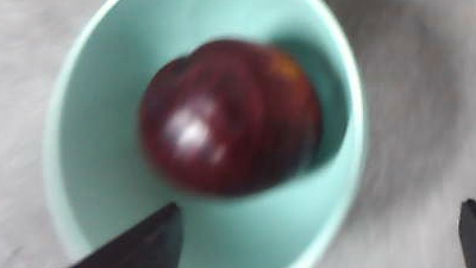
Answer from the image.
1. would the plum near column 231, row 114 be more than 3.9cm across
Yes
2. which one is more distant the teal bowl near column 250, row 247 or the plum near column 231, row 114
The teal bowl
